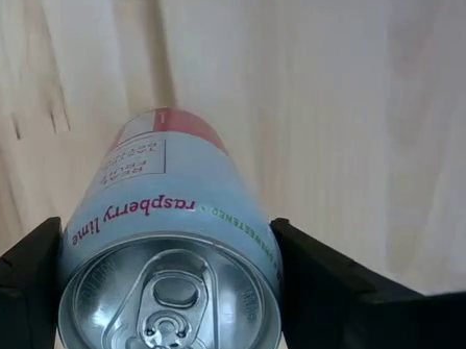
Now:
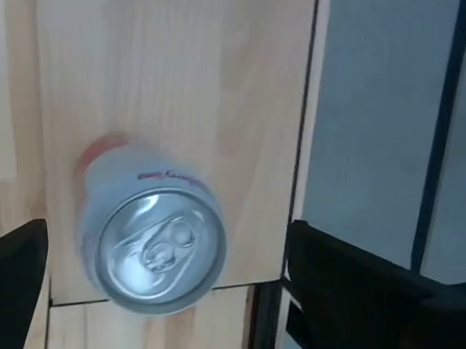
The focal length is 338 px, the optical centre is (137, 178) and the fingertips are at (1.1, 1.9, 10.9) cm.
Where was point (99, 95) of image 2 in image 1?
[241, 103]
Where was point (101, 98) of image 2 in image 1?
[244, 106]
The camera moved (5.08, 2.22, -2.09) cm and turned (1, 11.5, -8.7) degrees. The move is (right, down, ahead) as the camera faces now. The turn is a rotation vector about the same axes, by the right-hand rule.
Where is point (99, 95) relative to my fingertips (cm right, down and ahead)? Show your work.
Same point in image 1: (241, 103)
Lens distortion: small
With the camera's turn undone = (241, 103) rotated by (-1, -11.5, 8.7) degrees = (179, 123)
Shift in x = 179 - 99 = 80 px
Pixels from centre = 179 - 137 = 42 px
Depth = (focal length * move right - pixels from centre * move ahead) / shift = (338 * 5.08 - 42 * (-2.09)) / 80 = (1717.04 - (-87.78)) / 80 = 1804.82 / 80 = 22.6 cm
Right of the camera = (x - centre x) * depth / focal length = (99 - 137) * 22.6 / 338 = -2.5 cm
Down from the camera = (y - centre y) * depth / focal length = (95 - 178) * 22.6 / 338 = -5.5 cm
Offset = (right, down, depth) - fingertips = (-2.5, -5.5, 22.6) - (1.1, 1.9, 10.9) = (-3.6, -7.4, 11.7) cm
Between the fingers? no
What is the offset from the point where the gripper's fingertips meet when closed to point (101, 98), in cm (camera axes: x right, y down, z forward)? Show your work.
Same point in image 1: (244, 106)
Lens distortion: small
With the camera's turn undone = (244, 106) rotated by (-1, -11.5, 8.7) degrees = (182, 126)
Shift in x = 182 - 101 = 81 px
Pixels from centre = 182 - 137 = 45 px
Depth = (focal length * move right - pixels from centre * move ahead) / shift = (338 * 5.08 - 45 * (-2.09)) / 81 = (1717.04 - (-94.05)) / 81 = 1811.09 / 81 = 22.4 cm
Right of the camera = (x - centre x) * depth / focal length = (101 - 137) * 22.4 / 338 = -2.4 cm
Down from the camera = (y - centre y) * depth / focal length = (98 - 178) * 22.4 / 338 = -5.3 cm
Offset = (right, down, depth) - fingertips = (-2.4, -5.3, 22.4) - (1.1, 1.9, 10.9) = (-3.5, -7.2, 11.5) cm
Between the fingers? no
